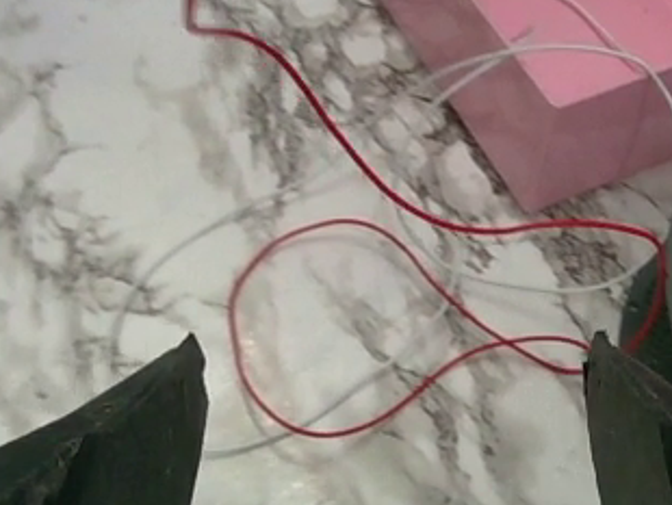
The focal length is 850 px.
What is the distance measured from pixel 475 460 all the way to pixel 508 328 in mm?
57

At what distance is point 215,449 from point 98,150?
15.2 cm

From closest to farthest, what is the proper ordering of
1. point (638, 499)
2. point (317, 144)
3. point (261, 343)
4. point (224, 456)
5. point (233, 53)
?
point (638, 499)
point (224, 456)
point (261, 343)
point (317, 144)
point (233, 53)

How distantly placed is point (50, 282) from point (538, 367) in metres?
0.198

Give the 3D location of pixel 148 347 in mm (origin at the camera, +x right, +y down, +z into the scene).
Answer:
(-72, 37, 339)

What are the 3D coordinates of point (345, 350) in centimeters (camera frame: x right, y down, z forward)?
(0.4, 3.8, 33.6)

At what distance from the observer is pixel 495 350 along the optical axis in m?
0.334

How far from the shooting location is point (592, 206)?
0.370 metres

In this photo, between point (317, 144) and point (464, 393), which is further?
point (317, 144)

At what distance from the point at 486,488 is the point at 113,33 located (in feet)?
0.927

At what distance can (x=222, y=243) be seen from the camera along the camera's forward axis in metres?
0.364

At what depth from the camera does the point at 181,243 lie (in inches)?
14.33

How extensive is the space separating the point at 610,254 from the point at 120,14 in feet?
0.879

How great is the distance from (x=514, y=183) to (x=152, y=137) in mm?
164

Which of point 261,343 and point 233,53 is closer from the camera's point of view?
point 261,343

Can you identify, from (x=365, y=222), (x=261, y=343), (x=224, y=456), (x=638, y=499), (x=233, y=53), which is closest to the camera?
(x=638, y=499)

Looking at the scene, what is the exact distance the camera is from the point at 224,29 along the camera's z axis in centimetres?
43.2

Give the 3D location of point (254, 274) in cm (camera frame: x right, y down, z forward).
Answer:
(-3.3, 0.9, 35.5)

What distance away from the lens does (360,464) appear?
0.311m

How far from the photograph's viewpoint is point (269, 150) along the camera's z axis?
39.0cm

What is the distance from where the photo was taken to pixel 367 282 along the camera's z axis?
35.2cm

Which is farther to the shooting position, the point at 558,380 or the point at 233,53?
the point at 233,53

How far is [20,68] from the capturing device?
419 millimetres
